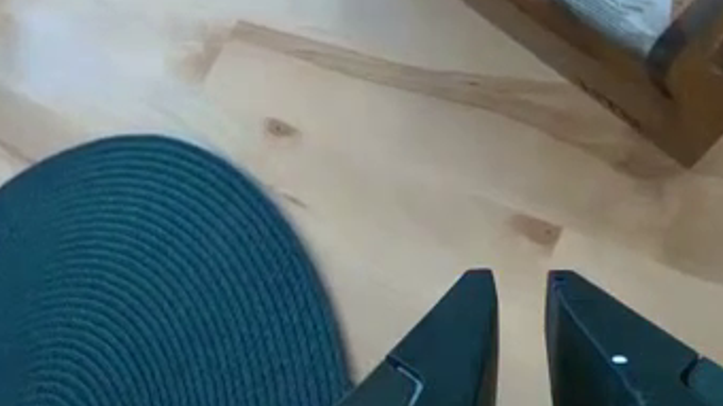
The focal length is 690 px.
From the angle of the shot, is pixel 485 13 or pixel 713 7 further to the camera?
pixel 485 13

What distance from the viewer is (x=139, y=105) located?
40.8 cm

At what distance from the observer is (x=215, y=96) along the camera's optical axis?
37.4 cm

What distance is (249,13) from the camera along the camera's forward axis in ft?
1.25

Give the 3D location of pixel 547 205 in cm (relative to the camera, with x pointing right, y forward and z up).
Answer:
(7.0, 25.0, -0.1)

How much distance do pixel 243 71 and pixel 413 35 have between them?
10.1cm

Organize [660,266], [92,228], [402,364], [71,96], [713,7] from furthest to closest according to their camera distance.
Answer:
[71,96], [92,228], [660,266], [713,7], [402,364]

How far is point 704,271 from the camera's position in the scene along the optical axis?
21.1 centimetres

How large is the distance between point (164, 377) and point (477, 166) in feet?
0.56

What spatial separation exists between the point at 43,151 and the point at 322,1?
204mm

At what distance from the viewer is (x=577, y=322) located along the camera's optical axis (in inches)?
3.28

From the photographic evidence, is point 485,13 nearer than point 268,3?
Yes

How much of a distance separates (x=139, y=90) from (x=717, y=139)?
0.31 meters

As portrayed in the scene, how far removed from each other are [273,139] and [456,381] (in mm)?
281

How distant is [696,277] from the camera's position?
0.696 feet

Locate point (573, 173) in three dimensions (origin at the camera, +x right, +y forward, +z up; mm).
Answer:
(79, 248, 11)

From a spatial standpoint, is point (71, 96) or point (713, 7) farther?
point (71, 96)

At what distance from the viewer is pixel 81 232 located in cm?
39.3

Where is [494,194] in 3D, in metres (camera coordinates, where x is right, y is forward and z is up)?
(0.052, 0.264, 0.003)

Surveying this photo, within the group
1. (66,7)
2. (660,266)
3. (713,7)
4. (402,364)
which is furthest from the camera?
(66,7)

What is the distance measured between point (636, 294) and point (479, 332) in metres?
0.16

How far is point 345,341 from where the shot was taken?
0.919 ft

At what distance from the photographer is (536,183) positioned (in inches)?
10.04
